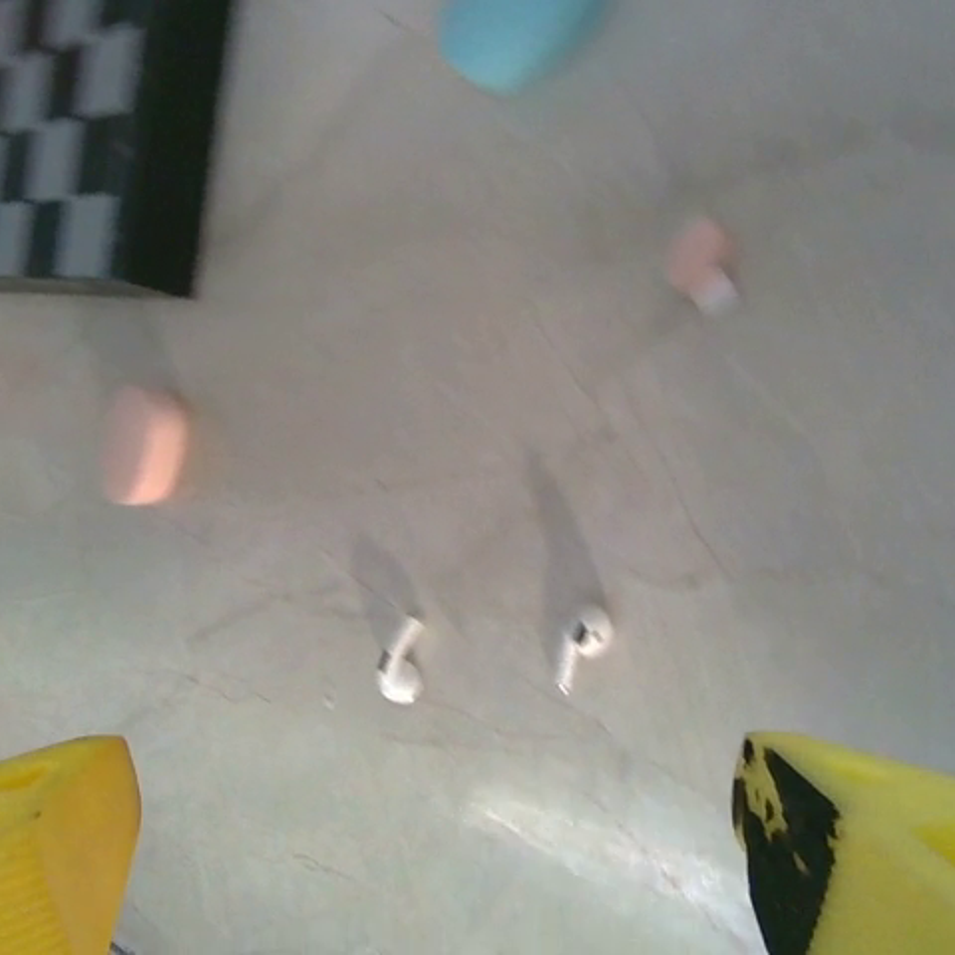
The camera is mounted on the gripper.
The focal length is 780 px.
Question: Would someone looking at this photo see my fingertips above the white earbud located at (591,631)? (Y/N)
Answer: N

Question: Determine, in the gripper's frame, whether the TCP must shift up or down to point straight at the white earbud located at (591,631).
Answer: down

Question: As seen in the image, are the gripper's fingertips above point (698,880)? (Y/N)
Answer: Y

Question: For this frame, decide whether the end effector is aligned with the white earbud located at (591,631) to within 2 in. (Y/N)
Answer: N

